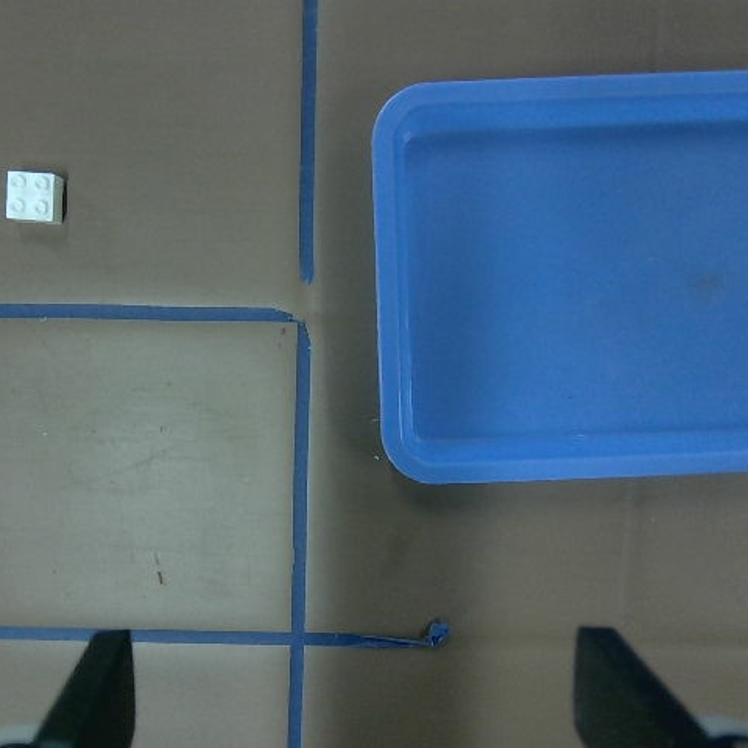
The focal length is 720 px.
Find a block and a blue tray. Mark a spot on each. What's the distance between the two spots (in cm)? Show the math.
Block: at (33, 190), depth ≈ 49.3 cm
Blue tray: at (586, 273), depth ≈ 50.8 cm
Offset in the image plane ≈ 38.8 cm
Depth offset = 50.8 - 49.3 = 1.5 cm
Distance = √(offset in the image plane² + depth offset²) = √(38.8² + 1.5²) = 38.8 cm
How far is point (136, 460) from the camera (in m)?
0.53
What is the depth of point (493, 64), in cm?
49.7
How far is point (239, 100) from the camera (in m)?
0.50
